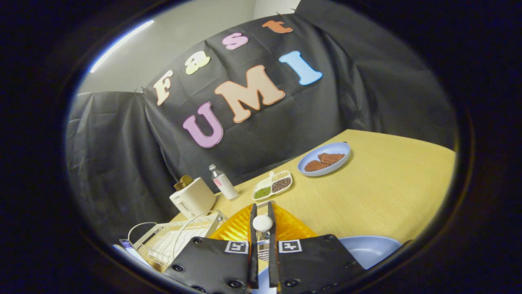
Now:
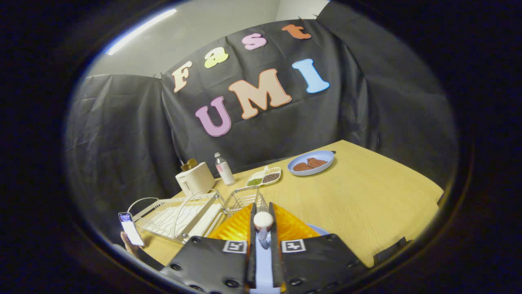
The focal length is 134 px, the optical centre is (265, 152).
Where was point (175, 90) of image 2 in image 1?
[158, 102]
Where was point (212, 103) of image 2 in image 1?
[199, 111]
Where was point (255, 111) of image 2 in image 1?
[248, 112]
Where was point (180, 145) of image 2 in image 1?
[172, 162]
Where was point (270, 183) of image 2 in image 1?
[282, 192]
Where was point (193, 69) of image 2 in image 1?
[175, 78]
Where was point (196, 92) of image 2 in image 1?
[180, 102]
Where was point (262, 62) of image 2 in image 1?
[247, 60]
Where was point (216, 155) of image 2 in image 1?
[211, 168]
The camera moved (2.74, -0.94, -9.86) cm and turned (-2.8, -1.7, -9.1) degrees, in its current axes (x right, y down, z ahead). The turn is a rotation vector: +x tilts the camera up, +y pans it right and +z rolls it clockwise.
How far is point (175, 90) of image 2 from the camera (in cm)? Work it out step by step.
Same point in image 1: (158, 102)
Lens distortion: too large to triangulate
Depth by eye ~ 92.0 cm
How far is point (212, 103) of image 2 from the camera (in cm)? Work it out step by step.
Same point in image 1: (199, 111)
Lens distortion: too large to triangulate
Depth by eye ~ 90.7 cm
